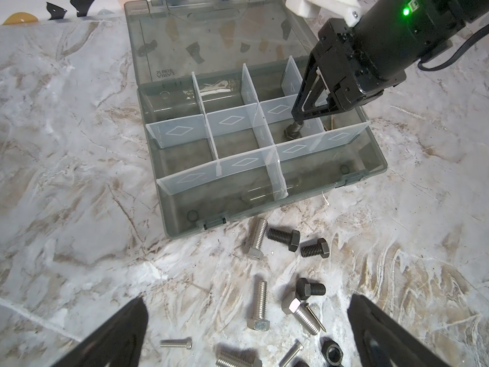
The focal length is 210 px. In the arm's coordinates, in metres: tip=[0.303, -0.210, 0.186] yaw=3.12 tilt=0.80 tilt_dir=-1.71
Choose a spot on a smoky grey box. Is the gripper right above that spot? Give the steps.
Smoky grey box: at (178, 219)
Where the gripper would land: (231, 285)
Error right in the picture: about -0.072 m
Error up in the picture: about 0.077 m
Picture right, in the arm's axes = (cos(yaw), sin(yaw)) = (cos(3.12), sin(3.12)) = (-1.000, 0.022)
Picture up, in the arm's axes = (-sin(yaw), cos(yaw)) = (-0.022, -1.000)
Move = error right * picture right + error up * picture up = -0.072 * (-1.000, 0.022) + 0.077 * (-0.022, -1.000) = (0.070, -0.079) m
New position = tip + move = (0.303, -0.210) + (0.070, -0.079) = (0.373, -0.289) m
Length of the move = sqrt(0.070^2 + (-0.079)^2) = 0.106 m
Lined up (within 0.02 m)? 0.106 >= 0.02, so no
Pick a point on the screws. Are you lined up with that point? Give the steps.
Screws: at (258, 236)
Where the gripper would land: (231, 285)
Error right in the picture: about 0.033 m
Error up in the picture: about 0.055 m
Picture right, in the arm's axes = (cos(yaw), sin(yaw)) = (cos(3.12), sin(3.12)) = (-1.000, 0.022)
Picture up, in the arm's axes = (-sin(yaw), cos(yaw)) = (-0.022, -1.000)
Move = error right * picture right + error up * picture up = 0.033 * (-1.000, 0.022) + 0.055 * (-0.022, -1.000) = (-0.034, -0.054) m
New position = tip + move = (0.303, -0.210) + (-0.034, -0.054) = (0.269, -0.264) m
Length of the move = sqrt((-0.034)^2 + (-0.054)^2) = 0.064 m
Lined up (within 0.02 m)? 0.064 >= 0.02, so no
